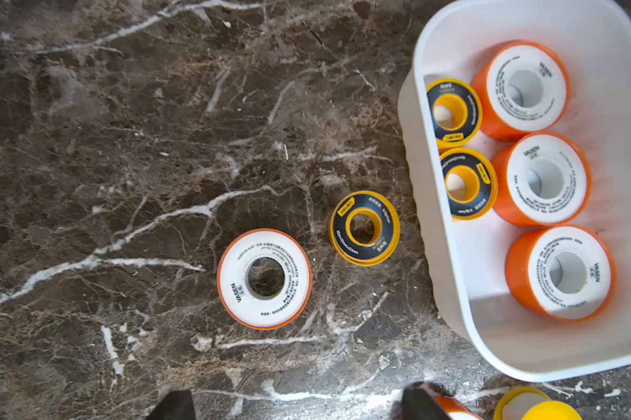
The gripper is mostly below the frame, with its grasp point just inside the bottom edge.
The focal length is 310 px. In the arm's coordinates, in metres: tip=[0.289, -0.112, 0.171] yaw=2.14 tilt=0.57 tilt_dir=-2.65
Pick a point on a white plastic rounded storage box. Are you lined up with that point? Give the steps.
White plastic rounded storage box: pixel (568, 17)
Spot straight below the gripper: (287, 319)
Error right in the image ≈ 0.214 m
Error up in the image ≈ 0.212 m
Image right, in the arm's axes = (cos(yaw), sin(yaw)) = (cos(2.14), sin(2.14)) = (-0.539, 0.842)
Image up, in the arm's axes = (-sin(yaw), cos(yaw)) = (-0.842, -0.539)
Move = error right * image right + error up * image up = 0.214 * (-0.539, 0.842) + 0.212 * (-0.842, -0.539) = (-0.294, 0.066) m
Goal = tip + move = (0.289, -0.112) + (-0.294, 0.066) = (-0.005, -0.046) m
Length of the move = sqrt((-0.294)^2 + 0.066^2) = 0.301 m
Lined up (within 0.02 m)? 0.301 >= 0.02, so no
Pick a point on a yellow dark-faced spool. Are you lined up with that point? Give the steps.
Yellow dark-faced spool: pixel (365, 202)
Spot straight below the gripper: (287, 319)
Error right in the image ≈ 0.063 m
Error up in the image ≈ 0.086 m
Image right, in the arm's axes = (cos(yaw), sin(yaw)) = (cos(2.14), sin(2.14)) = (-0.539, 0.842)
Image up, in the arm's axes = (-sin(yaw), cos(yaw)) = (-0.842, -0.539)
Move = error right * image right + error up * image up = 0.063 * (-0.539, 0.842) + 0.086 * (-0.842, -0.539) = (-0.106, 0.007) m
Goal = tip + move = (0.289, -0.112) + (-0.106, 0.007) = (0.183, -0.105) m
Length of the move = sqrt((-0.106)^2 + 0.007^2) = 0.106 m
Lined up (within 0.02 m)? 0.106 >= 0.02, so no
